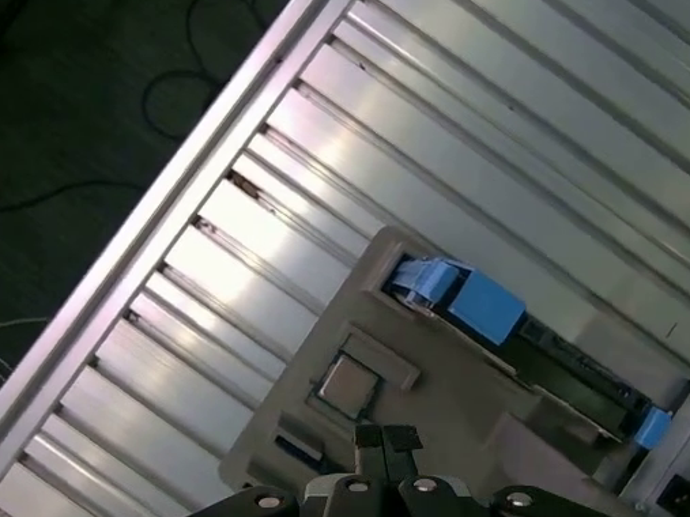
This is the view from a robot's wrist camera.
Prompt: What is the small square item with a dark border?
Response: Looks like a computer chip

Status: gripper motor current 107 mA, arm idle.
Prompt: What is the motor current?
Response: 107 mA

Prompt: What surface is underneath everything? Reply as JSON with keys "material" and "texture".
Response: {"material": "metal", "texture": "grooved"}

Prompt: The grey holder seen at (325, 455) or point (51, 55), farther from camera? Answer in a sentence.
Response: When the grey holder seen at (325, 455) and point (51, 55) are compared by camera distance, the farther is point (51, 55).

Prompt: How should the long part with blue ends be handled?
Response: Grip it gently by its edges and avoid bending it.

